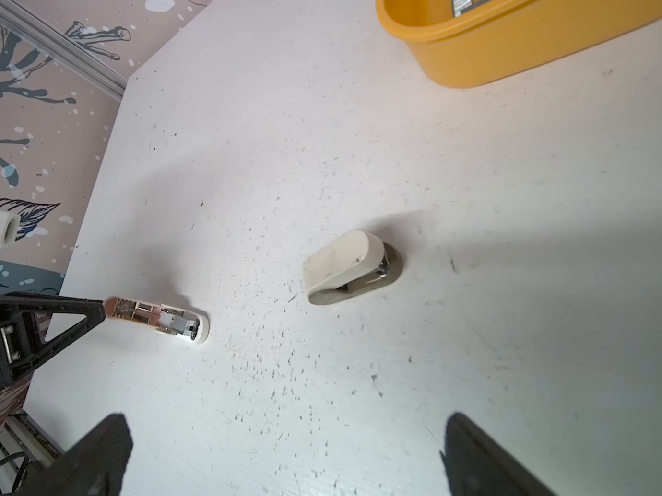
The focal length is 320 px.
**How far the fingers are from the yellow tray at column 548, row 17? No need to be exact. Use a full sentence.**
The Euclidean distance from the gripper fingertips to the yellow tray at column 548, row 17 is 21 cm.

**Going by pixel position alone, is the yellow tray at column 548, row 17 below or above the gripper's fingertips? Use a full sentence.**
In the picture, the yellow tray at column 548, row 17 is above the gripper's fingertips.

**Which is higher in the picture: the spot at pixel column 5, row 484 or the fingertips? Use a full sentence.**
In the picture, the fingertips appear higher than the spot at pixel column 5, row 484.

